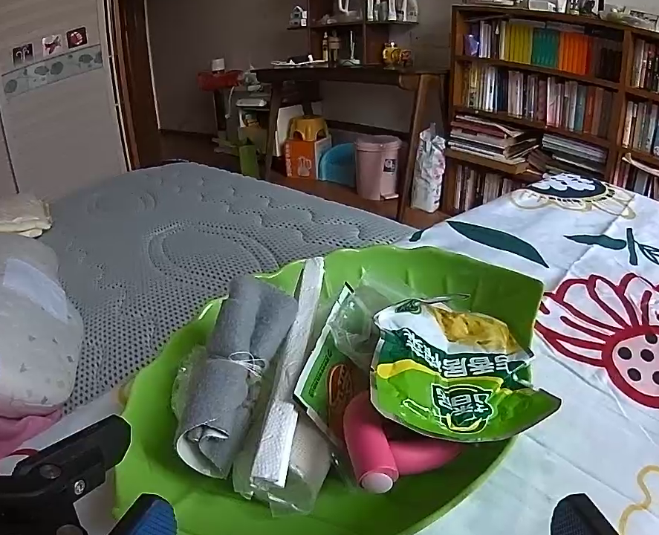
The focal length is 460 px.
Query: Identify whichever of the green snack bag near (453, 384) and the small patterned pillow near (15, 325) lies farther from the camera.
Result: the small patterned pillow
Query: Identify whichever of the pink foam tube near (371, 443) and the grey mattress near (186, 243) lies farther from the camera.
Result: the grey mattress
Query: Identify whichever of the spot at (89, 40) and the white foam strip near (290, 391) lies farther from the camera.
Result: the spot at (89, 40)
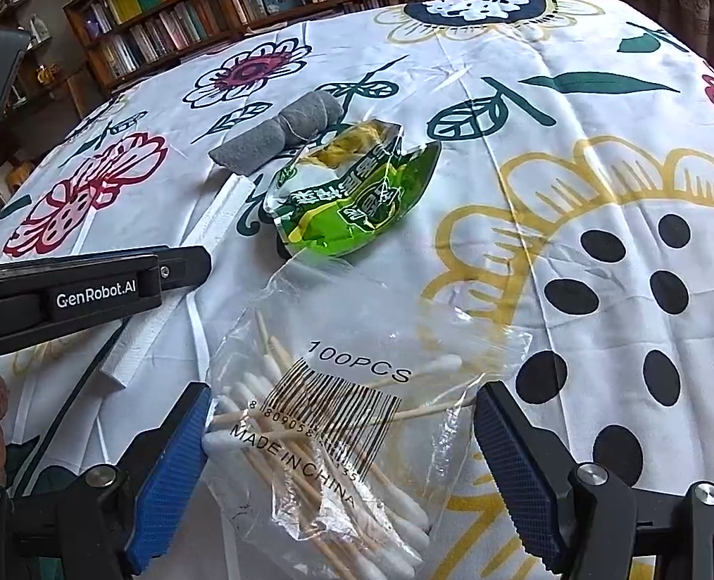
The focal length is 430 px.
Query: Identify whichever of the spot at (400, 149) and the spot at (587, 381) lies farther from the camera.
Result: the spot at (400, 149)
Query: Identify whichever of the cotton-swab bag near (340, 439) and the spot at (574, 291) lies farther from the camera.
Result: the spot at (574, 291)
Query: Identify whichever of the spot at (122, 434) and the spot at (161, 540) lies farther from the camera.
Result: the spot at (122, 434)
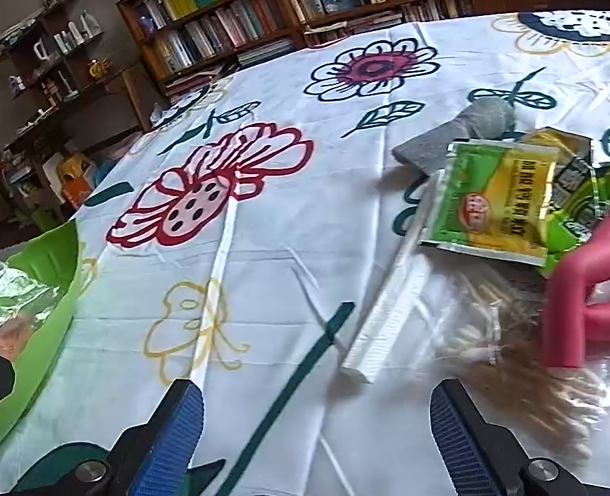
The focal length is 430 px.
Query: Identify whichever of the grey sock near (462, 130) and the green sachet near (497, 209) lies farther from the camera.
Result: the grey sock
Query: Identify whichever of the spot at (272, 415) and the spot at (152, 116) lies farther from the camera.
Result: the spot at (152, 116)
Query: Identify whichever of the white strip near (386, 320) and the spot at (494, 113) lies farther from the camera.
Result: the spot at (494, 113)
